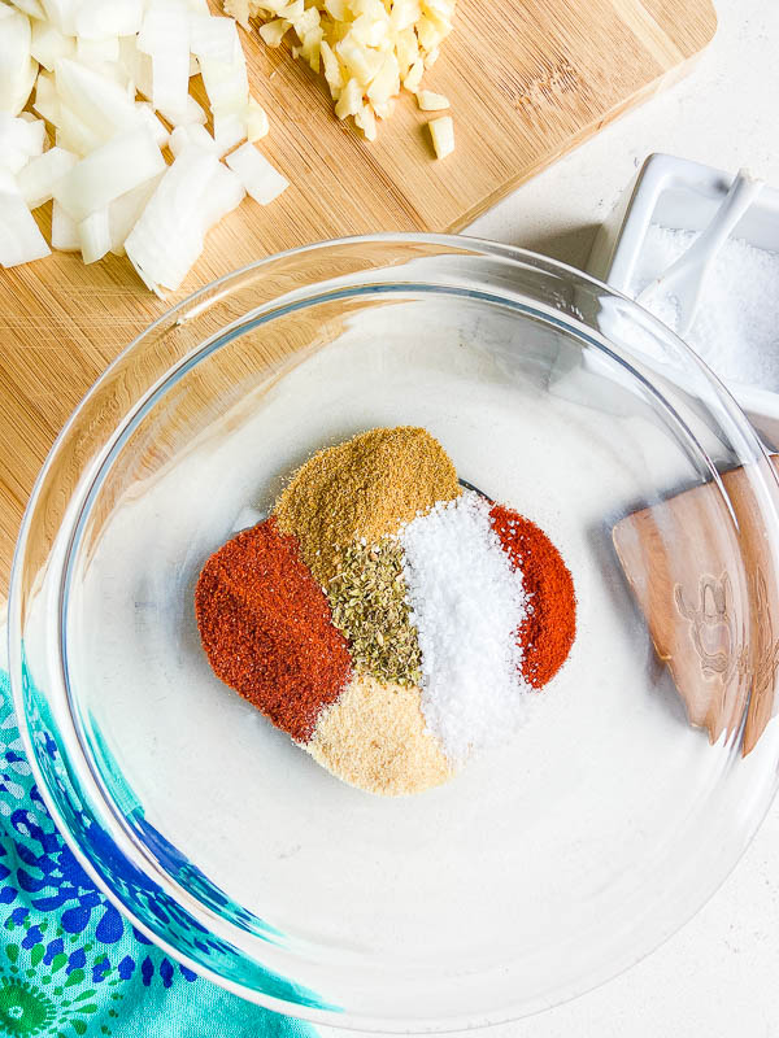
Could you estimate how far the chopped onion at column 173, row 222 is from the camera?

13.3 inches

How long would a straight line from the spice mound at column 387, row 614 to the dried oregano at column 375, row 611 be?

0.1 inches

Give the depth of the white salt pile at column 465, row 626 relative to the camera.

13.4 inches

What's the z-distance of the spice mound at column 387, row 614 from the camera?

13.5 inches

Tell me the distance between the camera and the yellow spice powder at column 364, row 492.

13.5 inches

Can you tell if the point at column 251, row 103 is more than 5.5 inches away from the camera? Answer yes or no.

Yes

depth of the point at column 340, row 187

13.8 inches

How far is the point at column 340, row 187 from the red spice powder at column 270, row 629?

4.4 inches

